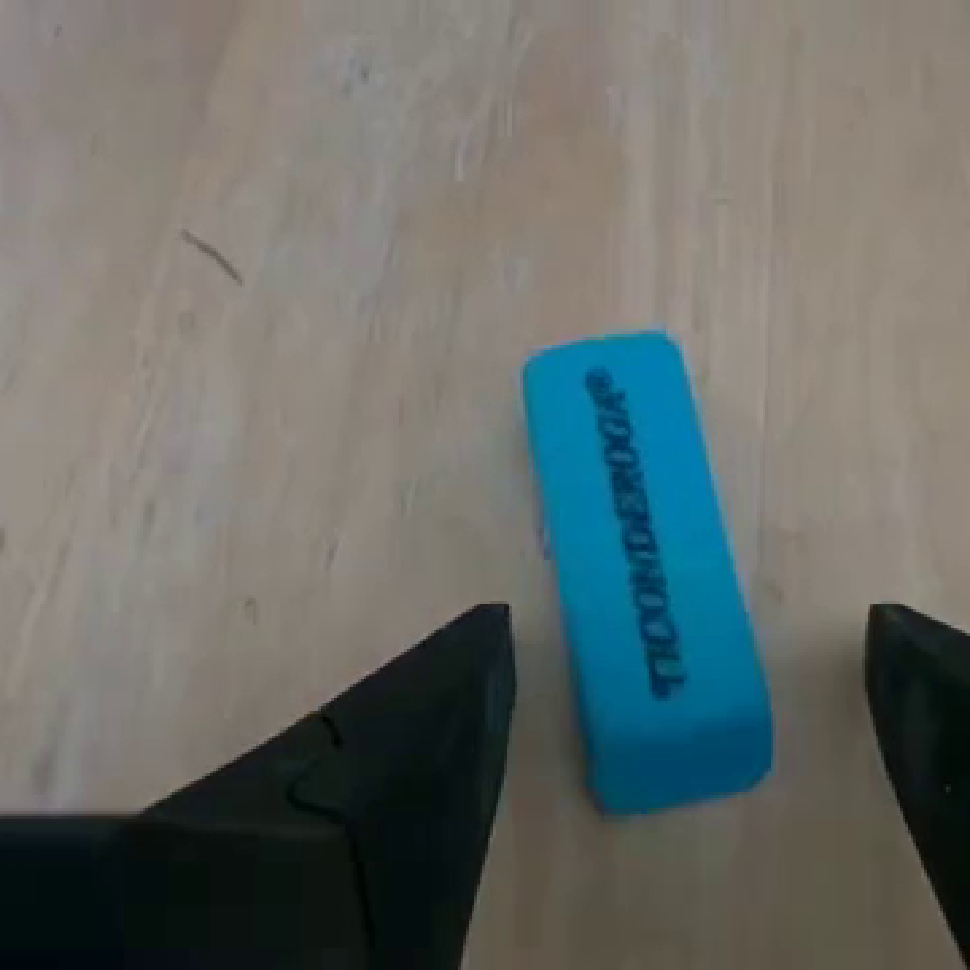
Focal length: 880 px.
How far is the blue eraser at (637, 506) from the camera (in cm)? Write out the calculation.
Physical span ≈ 5.9 cm
Edge pixels: (609, 339), (688, 801)
Span in the image = √((688 − 609)² + (801 − 339)²) = 469 px
Depth = focal length × physical span / span in the image = 880 × 5.9 / 469 = 11.1 cm
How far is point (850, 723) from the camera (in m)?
0.111
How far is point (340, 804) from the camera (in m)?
0.060
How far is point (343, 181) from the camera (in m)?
0.137
